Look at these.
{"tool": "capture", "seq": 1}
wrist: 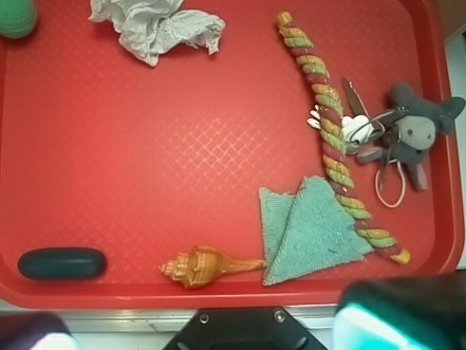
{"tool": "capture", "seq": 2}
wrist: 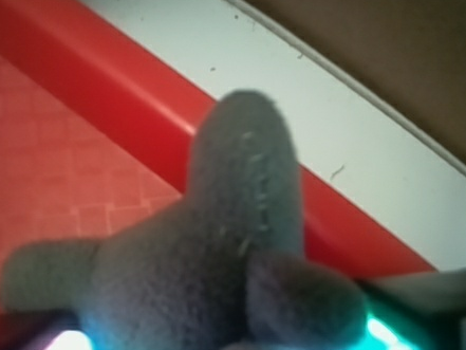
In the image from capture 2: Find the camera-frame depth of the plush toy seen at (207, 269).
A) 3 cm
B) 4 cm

B

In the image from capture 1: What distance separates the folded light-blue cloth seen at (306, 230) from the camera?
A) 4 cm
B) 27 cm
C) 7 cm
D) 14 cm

B

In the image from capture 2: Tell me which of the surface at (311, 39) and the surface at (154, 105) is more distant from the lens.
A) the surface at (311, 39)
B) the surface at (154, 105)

A

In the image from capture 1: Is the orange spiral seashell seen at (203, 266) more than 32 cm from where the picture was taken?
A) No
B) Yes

A

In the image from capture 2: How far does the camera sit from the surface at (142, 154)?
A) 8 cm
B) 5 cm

A

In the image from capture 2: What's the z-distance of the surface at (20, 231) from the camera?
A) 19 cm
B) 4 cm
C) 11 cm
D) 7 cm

D

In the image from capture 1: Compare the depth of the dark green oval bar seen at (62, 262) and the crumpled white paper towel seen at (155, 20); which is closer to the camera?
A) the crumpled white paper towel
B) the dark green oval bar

B

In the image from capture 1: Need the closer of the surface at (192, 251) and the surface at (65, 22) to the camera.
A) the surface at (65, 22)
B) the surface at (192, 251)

B

